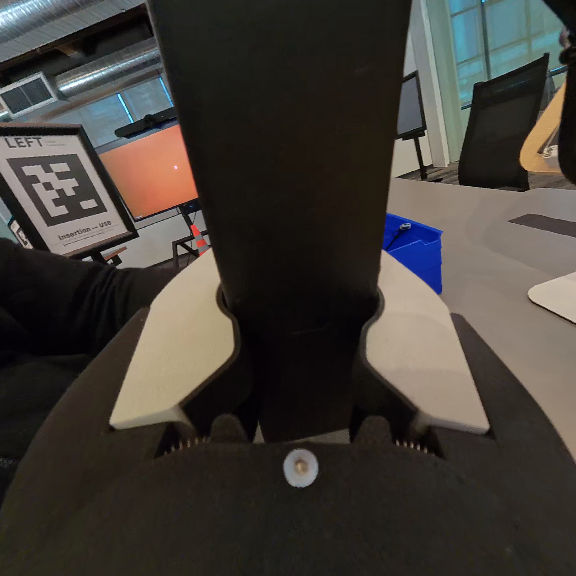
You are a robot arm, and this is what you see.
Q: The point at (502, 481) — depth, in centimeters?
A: About 5.2 cm
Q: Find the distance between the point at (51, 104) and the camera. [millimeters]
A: About 3832 mm
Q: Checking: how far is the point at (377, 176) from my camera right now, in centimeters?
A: About 6.6 cm
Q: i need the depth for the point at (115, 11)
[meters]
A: About 2.622 m
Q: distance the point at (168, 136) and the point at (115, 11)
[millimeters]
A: About 1155 mm
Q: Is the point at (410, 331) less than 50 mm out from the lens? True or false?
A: False
